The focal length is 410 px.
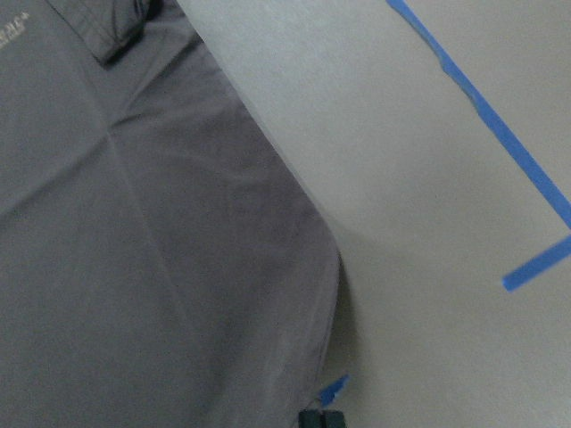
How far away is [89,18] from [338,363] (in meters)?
0.364

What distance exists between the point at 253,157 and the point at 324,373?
165 millimetres

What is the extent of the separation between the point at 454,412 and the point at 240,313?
6.11 inches

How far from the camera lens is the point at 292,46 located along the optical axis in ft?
1.078

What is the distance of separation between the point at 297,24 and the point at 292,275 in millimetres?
199

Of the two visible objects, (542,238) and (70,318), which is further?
(70,318)

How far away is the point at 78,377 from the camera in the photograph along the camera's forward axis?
317 mm

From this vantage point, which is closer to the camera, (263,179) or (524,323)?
(524,323)

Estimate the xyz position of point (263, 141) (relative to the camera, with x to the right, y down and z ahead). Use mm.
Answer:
(-18, -56, 321)

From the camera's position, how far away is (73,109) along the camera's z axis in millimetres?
361

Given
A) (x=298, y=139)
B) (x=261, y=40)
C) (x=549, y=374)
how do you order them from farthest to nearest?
(x=261, y=40) → (x=298, y=139) → (x=549, y=374)

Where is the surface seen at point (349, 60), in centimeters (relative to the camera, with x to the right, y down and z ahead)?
(4.8, -11.7, 31.7)

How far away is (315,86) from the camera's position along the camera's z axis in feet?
1.046

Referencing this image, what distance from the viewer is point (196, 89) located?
1.116 ft

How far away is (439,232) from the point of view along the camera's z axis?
0.282 meters

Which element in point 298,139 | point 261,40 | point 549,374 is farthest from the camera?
point 261,40

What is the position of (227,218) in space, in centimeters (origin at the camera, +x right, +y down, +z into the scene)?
(-4.6, 0.5, 31.6)

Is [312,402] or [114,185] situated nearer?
[312,402]

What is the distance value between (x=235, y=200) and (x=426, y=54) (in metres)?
0.179

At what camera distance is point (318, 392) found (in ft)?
0.915

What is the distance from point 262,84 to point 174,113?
0.253ft

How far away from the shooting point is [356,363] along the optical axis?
278mm

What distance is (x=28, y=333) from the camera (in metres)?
0.333
